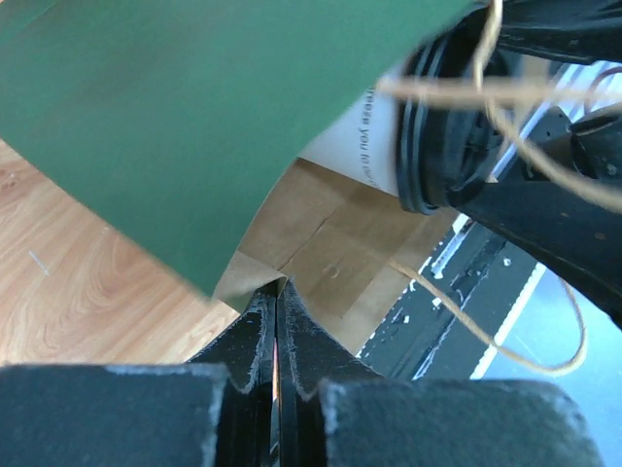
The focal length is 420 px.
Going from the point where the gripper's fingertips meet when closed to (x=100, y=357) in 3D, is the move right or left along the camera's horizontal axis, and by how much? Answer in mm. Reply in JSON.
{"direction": "left", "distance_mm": 147}

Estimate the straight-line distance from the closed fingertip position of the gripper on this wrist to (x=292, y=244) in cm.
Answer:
7.3

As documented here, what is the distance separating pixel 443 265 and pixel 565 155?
180 mm

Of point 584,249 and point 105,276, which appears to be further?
point 105,276

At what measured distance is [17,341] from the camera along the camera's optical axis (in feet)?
0.929

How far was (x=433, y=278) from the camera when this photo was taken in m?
0.451

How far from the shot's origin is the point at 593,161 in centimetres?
44.7

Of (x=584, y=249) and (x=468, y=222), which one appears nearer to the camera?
(x=584, y=249)

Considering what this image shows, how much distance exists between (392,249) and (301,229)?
48 mm

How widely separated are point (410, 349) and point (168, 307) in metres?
0.238

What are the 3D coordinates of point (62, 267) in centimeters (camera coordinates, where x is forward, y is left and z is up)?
(30.3, 18.8, -2.5)

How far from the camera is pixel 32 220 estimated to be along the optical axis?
0.299 metres

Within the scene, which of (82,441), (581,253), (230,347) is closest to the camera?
(82,441)

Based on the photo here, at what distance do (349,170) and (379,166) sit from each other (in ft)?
0.067

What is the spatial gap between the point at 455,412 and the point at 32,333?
33.7cm

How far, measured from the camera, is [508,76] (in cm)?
17.9

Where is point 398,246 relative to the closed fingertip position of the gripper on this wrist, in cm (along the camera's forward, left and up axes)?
(6.4, -5.6, 1.2)

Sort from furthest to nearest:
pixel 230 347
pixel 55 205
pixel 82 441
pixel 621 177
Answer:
pixel 621 177 → pixel 55 205 → pixel 230 347 → pixel 82 441

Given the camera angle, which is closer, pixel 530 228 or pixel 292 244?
pixel 530 228

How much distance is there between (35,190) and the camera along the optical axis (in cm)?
30.3

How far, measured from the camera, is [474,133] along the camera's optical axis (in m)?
0.185

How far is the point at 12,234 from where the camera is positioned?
0.292 m

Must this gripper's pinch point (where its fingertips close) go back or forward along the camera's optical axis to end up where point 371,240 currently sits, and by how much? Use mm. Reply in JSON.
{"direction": "forward", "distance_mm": 67}

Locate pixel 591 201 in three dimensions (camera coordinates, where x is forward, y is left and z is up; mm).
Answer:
(189, -121, 14)

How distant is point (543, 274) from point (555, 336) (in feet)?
0.238

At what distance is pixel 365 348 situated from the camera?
403 mm

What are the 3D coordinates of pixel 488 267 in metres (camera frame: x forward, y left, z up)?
(0.480, -0.196, -0.037)
